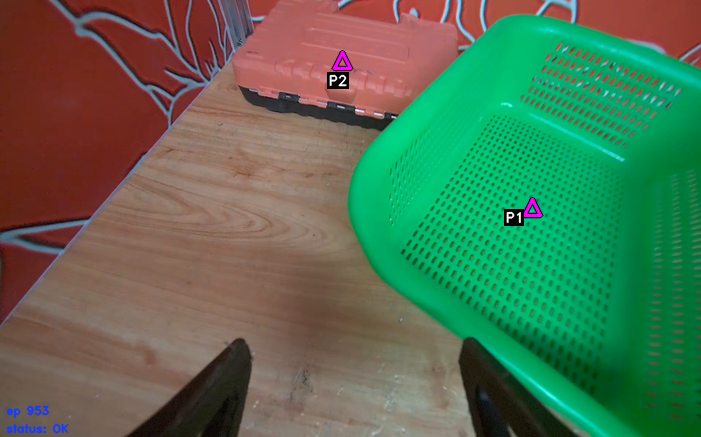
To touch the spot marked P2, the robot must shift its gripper 1 inch to the left, 4 inches up and 10 inches forward.
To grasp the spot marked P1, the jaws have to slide right.
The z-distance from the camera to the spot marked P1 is 10 inches.
